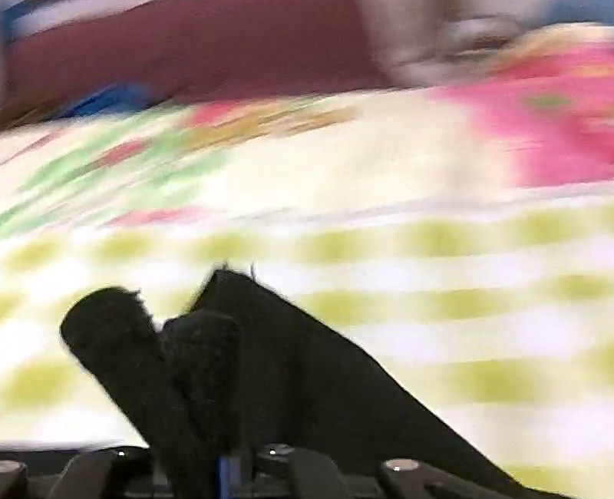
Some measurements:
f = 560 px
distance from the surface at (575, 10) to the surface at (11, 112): 2021 millimeters.
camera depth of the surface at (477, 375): 375 millimeters.
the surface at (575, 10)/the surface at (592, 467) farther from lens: The surface at (575, 10).
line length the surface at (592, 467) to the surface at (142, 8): 2231 millimeters.
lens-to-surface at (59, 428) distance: 338 millimeters.
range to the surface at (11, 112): 2039 millimeters.
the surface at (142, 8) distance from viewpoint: 2061 millimeters.
